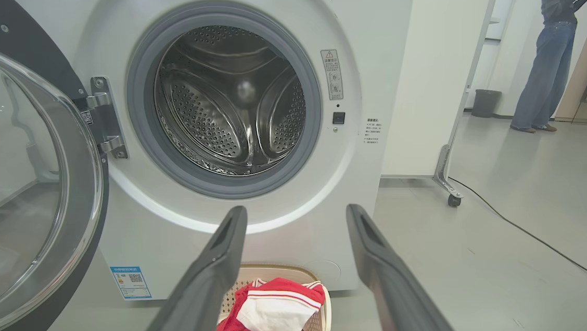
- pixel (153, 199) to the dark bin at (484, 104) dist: 3.969 m.
